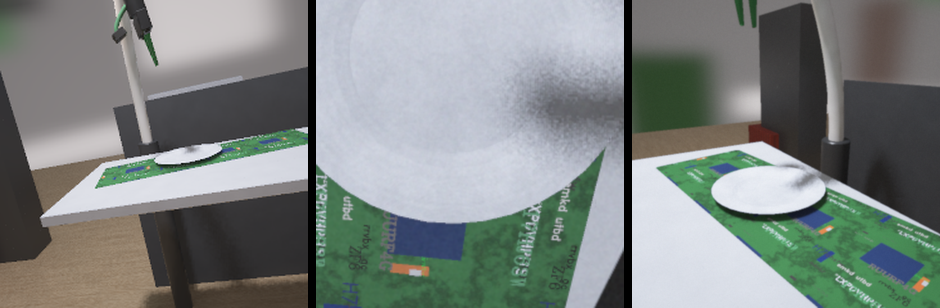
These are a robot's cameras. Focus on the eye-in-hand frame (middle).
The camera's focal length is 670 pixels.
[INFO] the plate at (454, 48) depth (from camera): 415 millimeters
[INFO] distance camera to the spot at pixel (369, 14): 404 millimeters
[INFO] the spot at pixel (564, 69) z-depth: 421 millimeters
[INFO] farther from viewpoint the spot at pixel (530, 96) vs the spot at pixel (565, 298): the spot at pixel (565, 298)
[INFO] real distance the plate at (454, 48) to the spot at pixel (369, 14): 56 millimeters
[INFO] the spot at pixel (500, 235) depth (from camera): 479 millimeters
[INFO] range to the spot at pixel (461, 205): 452 millimeters
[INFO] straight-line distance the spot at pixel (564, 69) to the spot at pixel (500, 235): 130 millimeters
